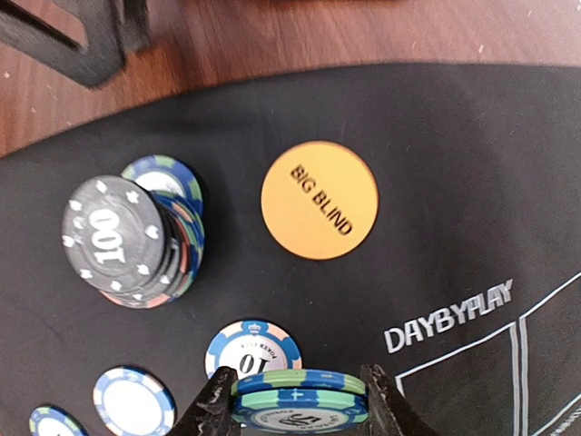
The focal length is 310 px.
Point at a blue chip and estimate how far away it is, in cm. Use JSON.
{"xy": [156, 173], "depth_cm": 11.8}
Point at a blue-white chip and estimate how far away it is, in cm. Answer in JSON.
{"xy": [136, 406], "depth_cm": 10.8}
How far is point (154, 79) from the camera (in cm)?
13.4
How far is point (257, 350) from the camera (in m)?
0.12
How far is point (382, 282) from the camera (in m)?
0.13
